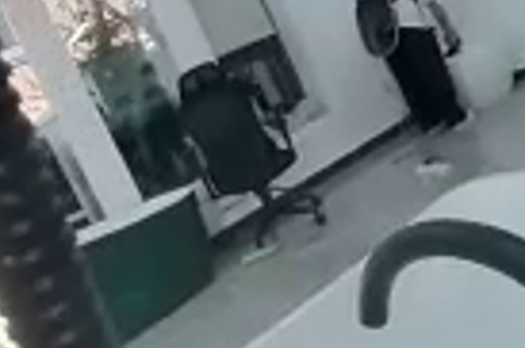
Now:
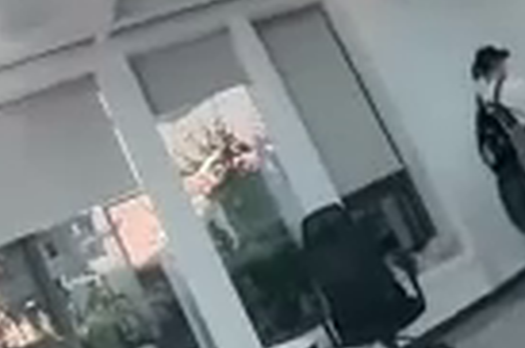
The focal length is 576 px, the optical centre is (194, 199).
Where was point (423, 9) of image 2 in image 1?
out of view
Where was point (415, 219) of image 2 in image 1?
[286, 81]
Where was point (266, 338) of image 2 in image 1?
[145, 190]
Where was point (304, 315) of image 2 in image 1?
[180, 169]
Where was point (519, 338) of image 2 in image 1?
[381, 188]
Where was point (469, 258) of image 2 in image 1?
[336, 118]
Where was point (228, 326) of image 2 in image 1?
[107, 180]
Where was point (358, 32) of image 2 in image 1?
out of view
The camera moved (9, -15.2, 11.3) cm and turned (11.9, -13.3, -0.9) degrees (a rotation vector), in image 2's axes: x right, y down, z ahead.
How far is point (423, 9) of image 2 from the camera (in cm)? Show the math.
Match in image 1: out of view, so can't triangulate
Depth by eye ≈ 424.4 cm
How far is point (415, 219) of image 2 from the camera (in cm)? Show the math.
Match in image 1: (286, 81)
Lens distortion: too large to triangulate
Depth by eye ≈ 407.9 cm
